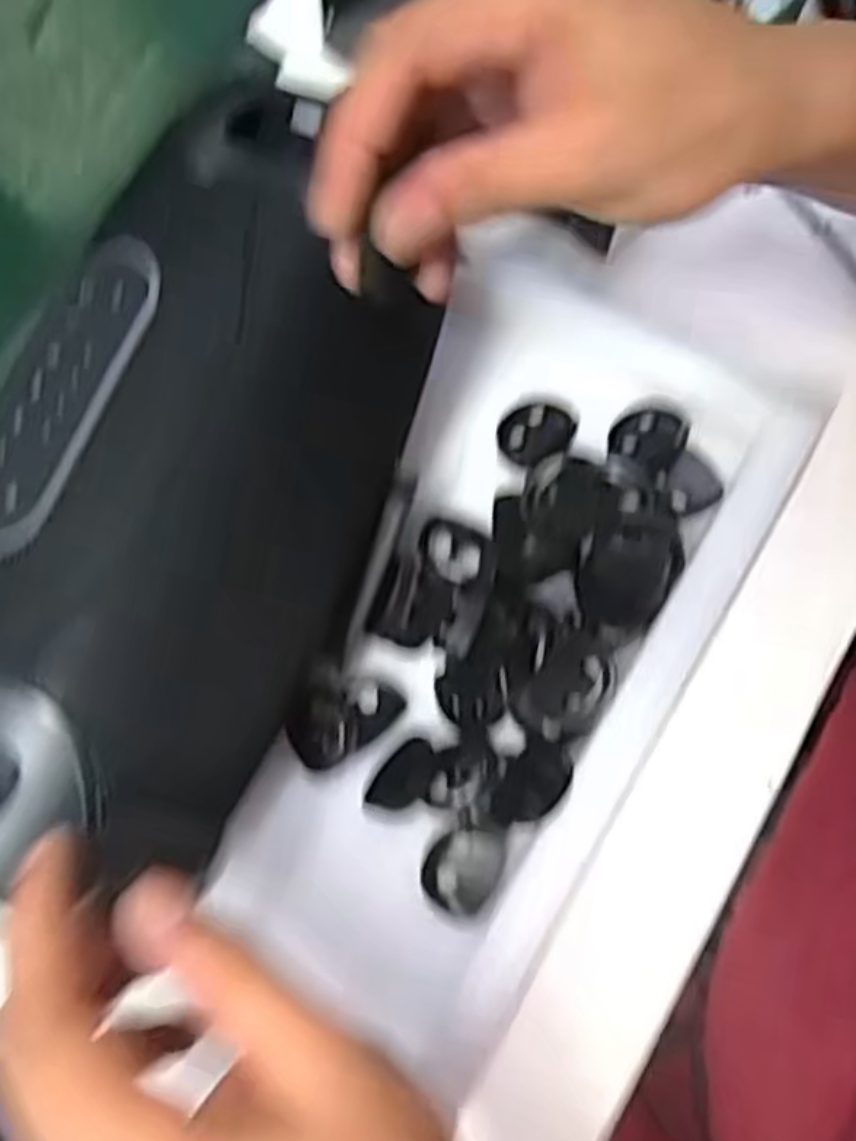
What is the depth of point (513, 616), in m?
0.378
